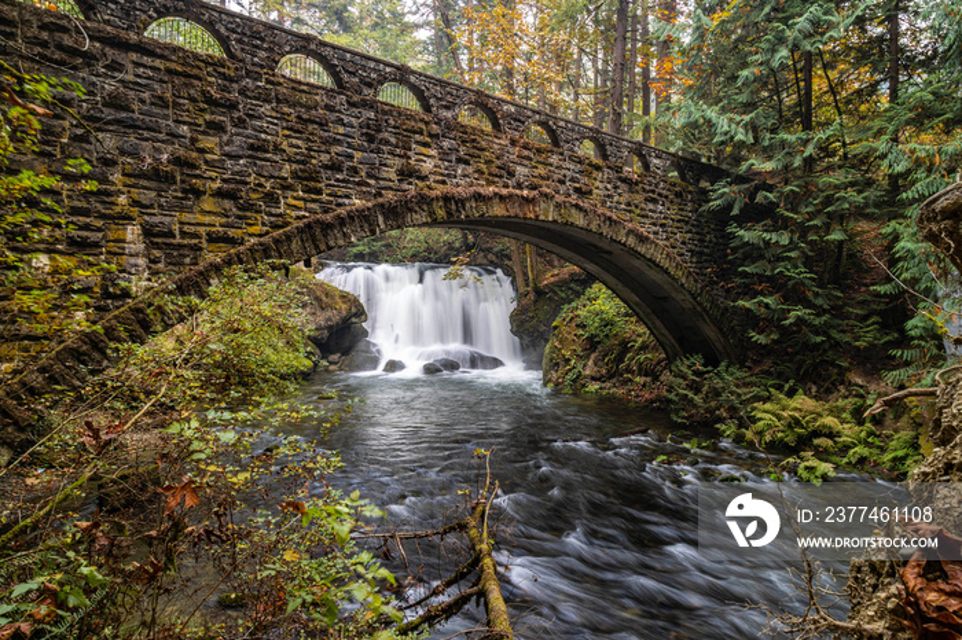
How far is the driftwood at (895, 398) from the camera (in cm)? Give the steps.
Endpoints: (865, 412), (938, 388)
Real span ≈ 37.2 cm
Span in pixels = √((938 - 865)² + (412 - 388)²) = 77 px
Focal length ≈ 450 px
Distance from the camera = focal length · real span / span in pixels = 450 · 37.2 / 77 = 217.4 cm
